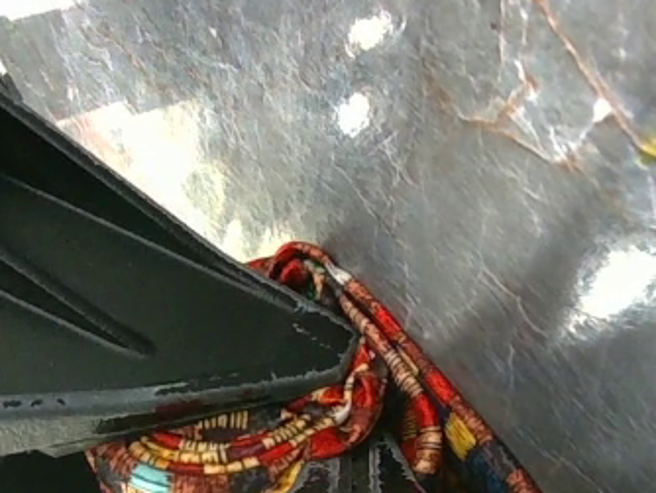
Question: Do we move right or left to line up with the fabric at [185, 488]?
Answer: Left

